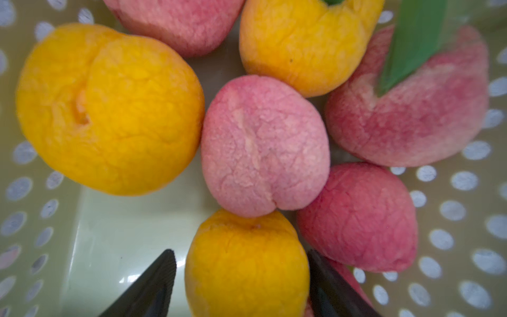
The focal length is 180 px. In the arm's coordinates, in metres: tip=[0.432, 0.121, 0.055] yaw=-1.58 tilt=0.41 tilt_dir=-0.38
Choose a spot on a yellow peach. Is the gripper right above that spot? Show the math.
Yellow peach: at (247, 274)
Going straight down, the gripper lands at: (243, 259)
Gap right in the picture: about -0.002 m
Gap up in the picture: about 0.011 m, after correcting for the viewing angle (in raw pixels, the point is below the landing spot)
Picture right, in the arm's axes = (cos(yaw), sin(yaw)) = (cos(-1.58), sin(-1.58)) = (-0.009, -1.000)
Picture up, in the arm's axes = (-sin(yaw), cos(yaw)) = (1.000, -0.009)
Move = gap right * picture right + gap up * picture up = -0.002 * (-0.009, -1.000) + 0.011 * (1.000, -0.009) = (0.011, 0.002) m
Goal = tip + move = (0.432, 0.121) + (0.011, 0.002) = (0.443, 0.123) m
Distance to move = sqrt(0.011^2 + 0.002^2) = 0.011 m
Lined up (within 0.02 m)? 0.011 < 0.02, so yes
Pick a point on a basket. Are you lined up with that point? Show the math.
Basket: at (33, 220)
Going straight down, the gripper lands at: (243, 259)
Gap right in the picture: about -0.101 m
Gap up in the picture: about 0.022 m
Picture right, in the arm's axes = (cos(yaw), sin(yaw)) = (cos(-1.58), sin(-1.58)) = (-0.009, -1.000)
Picture up, in the arm's axes = (-sin(yaw), cos(yaw)) = (1.000, -0.009)
Move = gap right * picture right + gap up * picture up = -0.101 * (-0.009, -1.000) + 0.022 * (1.000, -0.009) = (0.023, 0.101) m
Goal = tip + move = (0.432, 0.121) + (0.023, 0.101) = (0.455, 0.222) m
Distance to move = sqrt(0.023^2 + 0.101^2) = 0.104 m
Lined up (within 0.02 m)? 0.104 >= 0.02, so no
